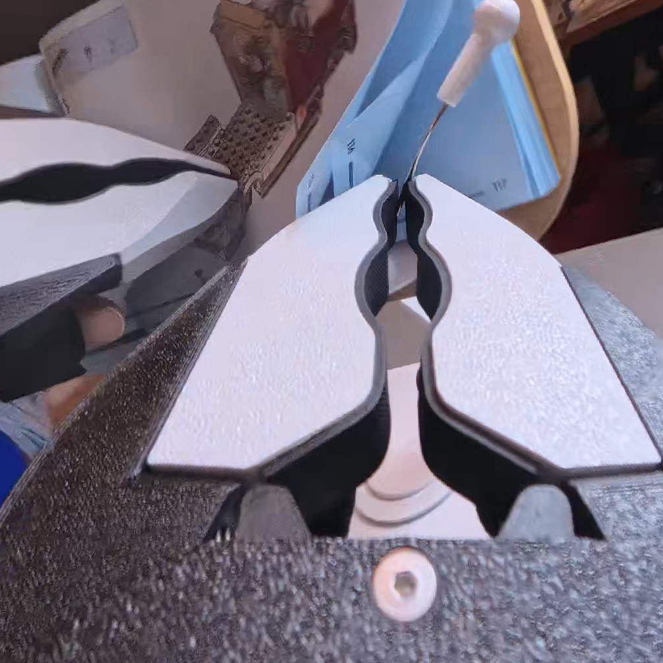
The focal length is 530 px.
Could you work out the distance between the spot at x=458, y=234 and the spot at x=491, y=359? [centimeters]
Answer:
3.1 cm
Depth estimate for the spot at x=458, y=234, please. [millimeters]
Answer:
99 mm
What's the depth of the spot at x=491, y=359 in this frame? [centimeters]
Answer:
7.8 cm
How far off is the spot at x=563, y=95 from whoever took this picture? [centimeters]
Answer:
12.9 cm
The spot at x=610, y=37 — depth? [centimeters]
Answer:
120.4 cm
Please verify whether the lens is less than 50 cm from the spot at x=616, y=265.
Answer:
yes
